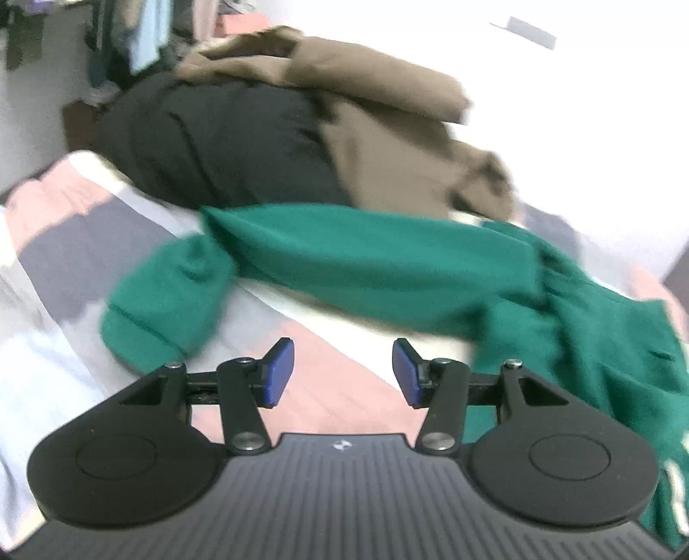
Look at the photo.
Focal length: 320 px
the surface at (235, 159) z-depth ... 13 inches.
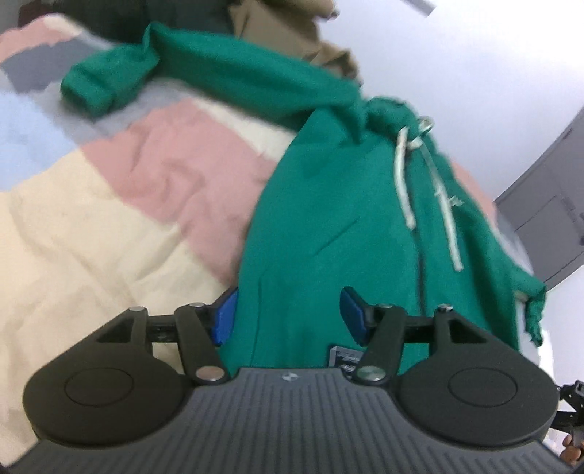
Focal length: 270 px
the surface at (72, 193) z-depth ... 7 inches.
